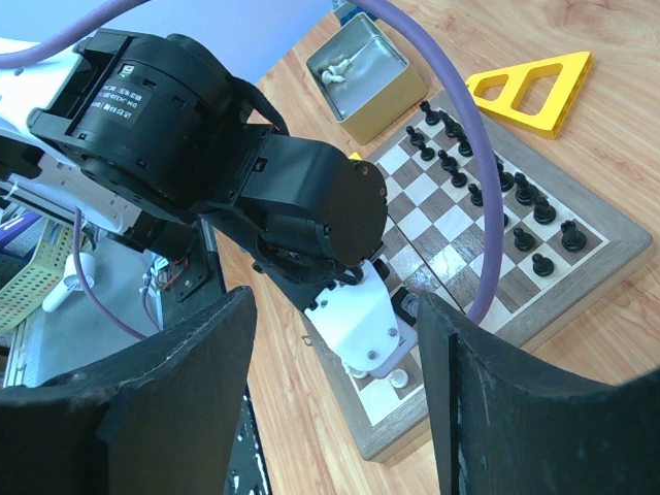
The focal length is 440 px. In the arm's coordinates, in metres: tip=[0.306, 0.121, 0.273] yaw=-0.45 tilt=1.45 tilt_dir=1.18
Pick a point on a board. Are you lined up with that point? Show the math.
Board: pixel (434, 229)
Where the gripper would land if it went straight down: (520, 422)
Error right in the picture ≈ -0.041 m
Error up in the picture ≈ 0.178 m
Picture right, in the arm's axes = (cos(yaw), sin(yaw)) = (cos(-0.45), sin(-0.45)) = (0.900, -0.435)
Picture up, in the arm's axes = (-sin(yaw), cos(yaw)) = (0.435, 0.900)
Move = error right × picture right + error up × picture up = -0.041 × (0.900, -0.435) + 0.178 × (0.435, 0.900) = (0.041, 0.178) m
Goal = tip + move = (0.306, 0.121) + (0.041, 0.178) = (0.347, 0.299) m
Distance to move = √(0.041² + 0.178²) = 0.183 m
Lined up (within 0.02 m)? 0.183 ≥ 0.02, so no
